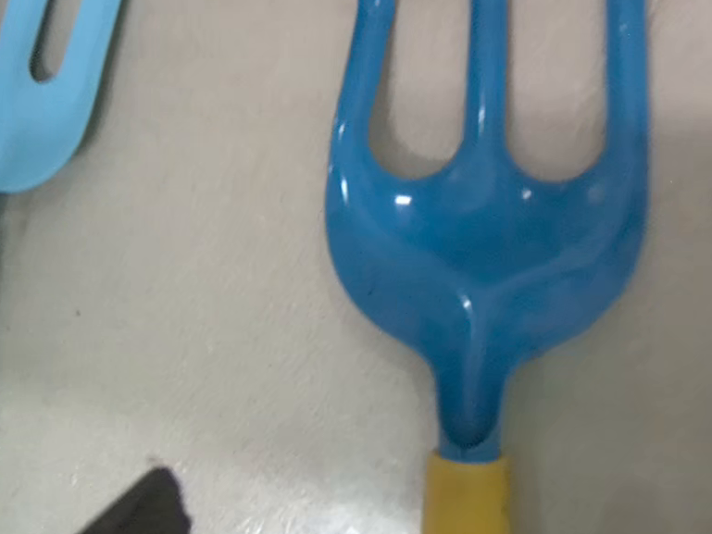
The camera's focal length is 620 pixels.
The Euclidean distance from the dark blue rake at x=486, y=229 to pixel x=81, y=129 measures 12 cm.
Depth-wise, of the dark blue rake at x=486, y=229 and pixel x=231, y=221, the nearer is the dark blue rake at x=486, y=229.
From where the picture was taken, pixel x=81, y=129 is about 19 cm away.
